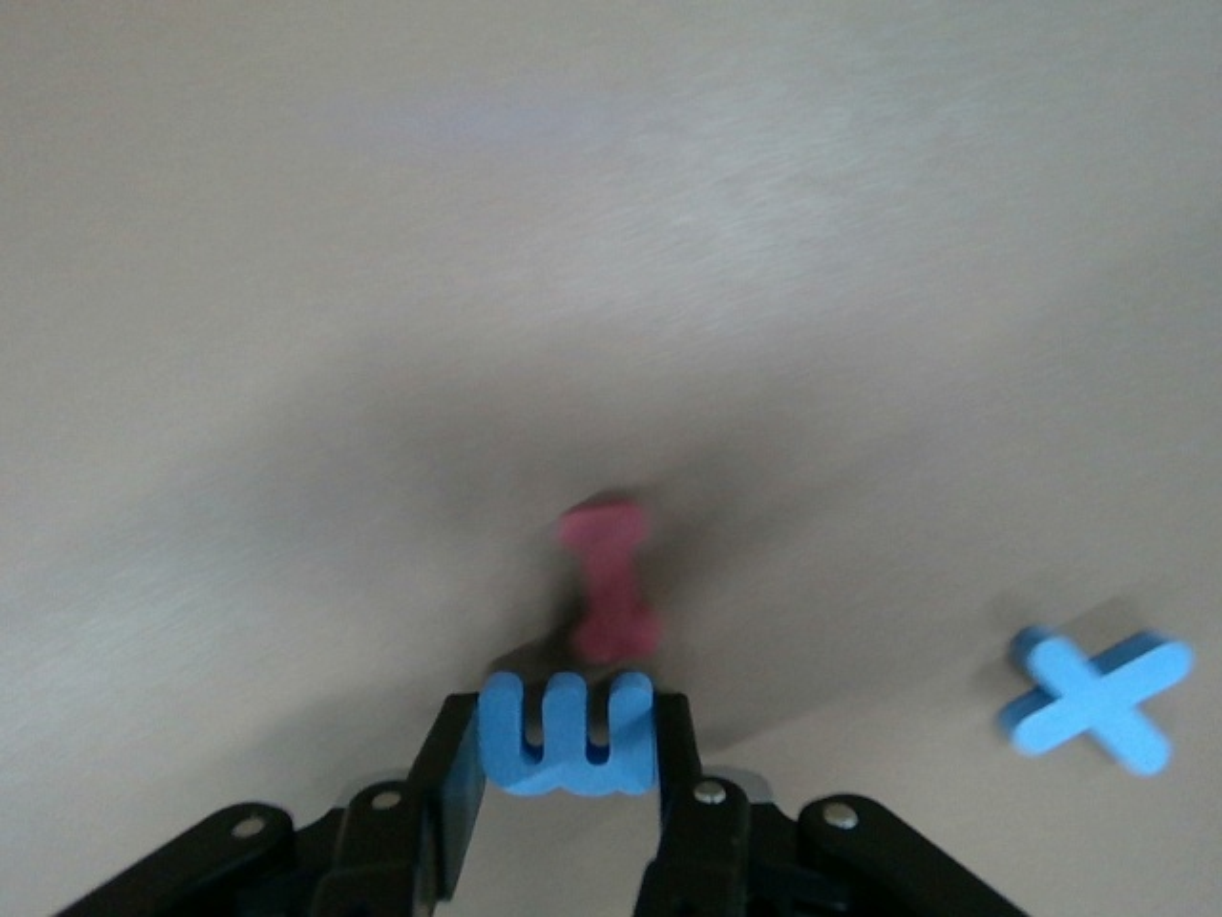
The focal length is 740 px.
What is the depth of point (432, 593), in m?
0.16
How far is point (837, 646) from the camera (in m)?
0.16
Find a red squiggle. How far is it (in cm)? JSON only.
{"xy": [611, 585], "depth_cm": 15.1}
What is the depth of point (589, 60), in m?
0.14
